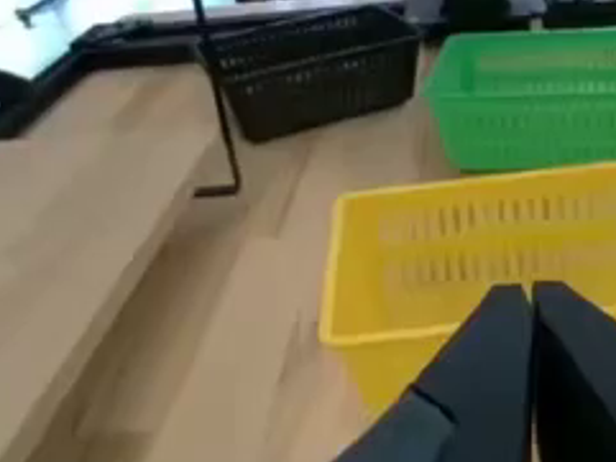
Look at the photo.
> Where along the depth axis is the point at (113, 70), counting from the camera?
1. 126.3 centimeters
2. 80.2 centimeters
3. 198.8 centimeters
2. 80.2 centimeters
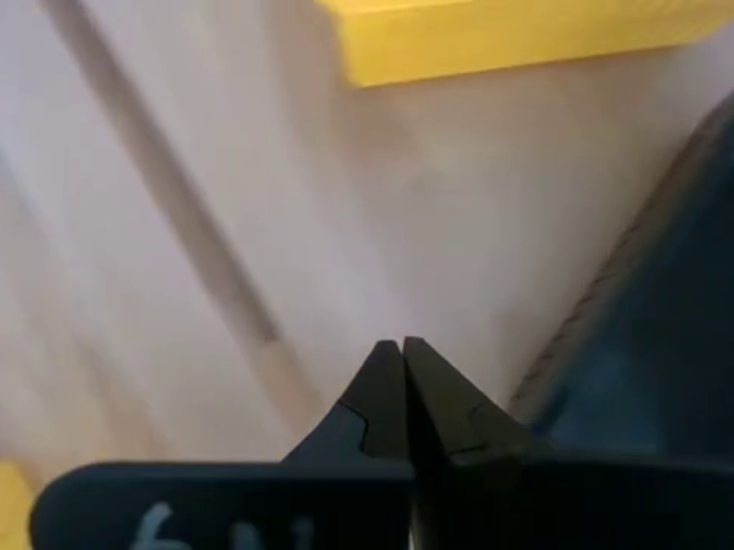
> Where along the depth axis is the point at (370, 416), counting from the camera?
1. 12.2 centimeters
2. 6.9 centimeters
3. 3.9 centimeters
2. 6.9 centimeters
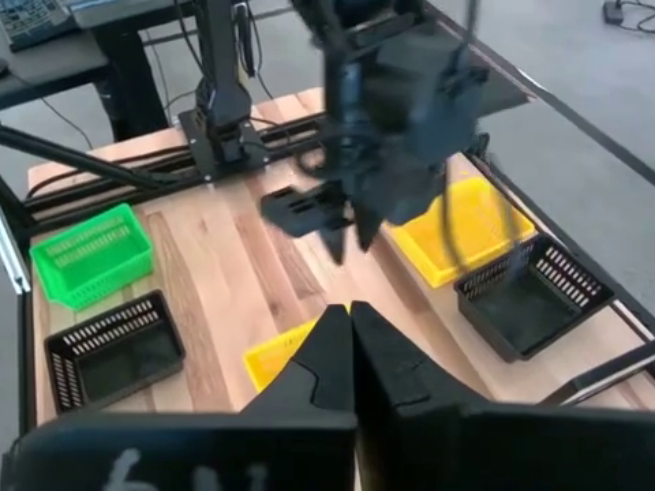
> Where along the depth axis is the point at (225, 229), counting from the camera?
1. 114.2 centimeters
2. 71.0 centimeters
2. 71.0 centimeters
